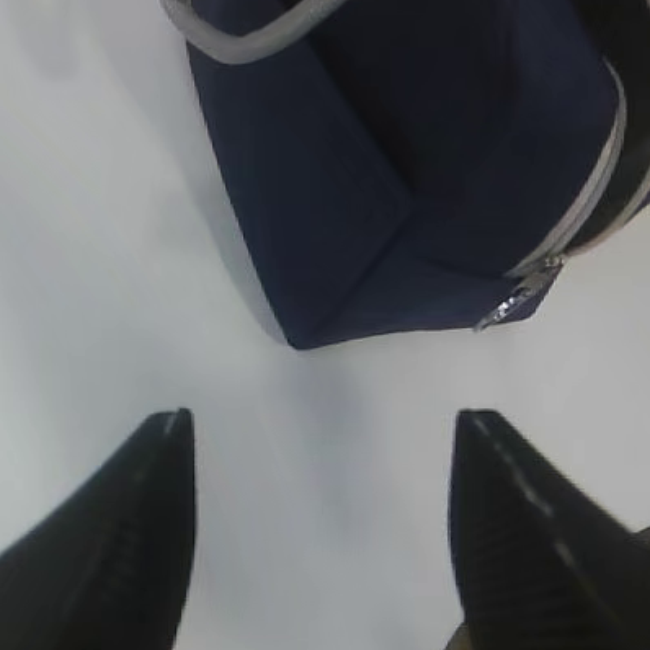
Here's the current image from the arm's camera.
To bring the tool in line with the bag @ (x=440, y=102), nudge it right.
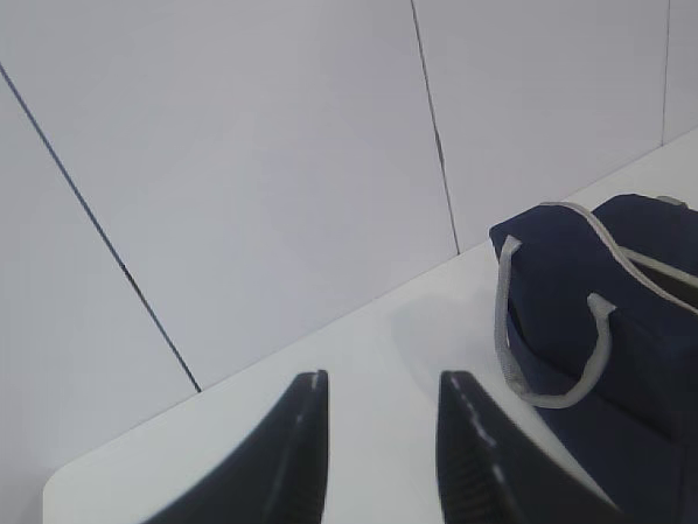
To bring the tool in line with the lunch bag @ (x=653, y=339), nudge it right.
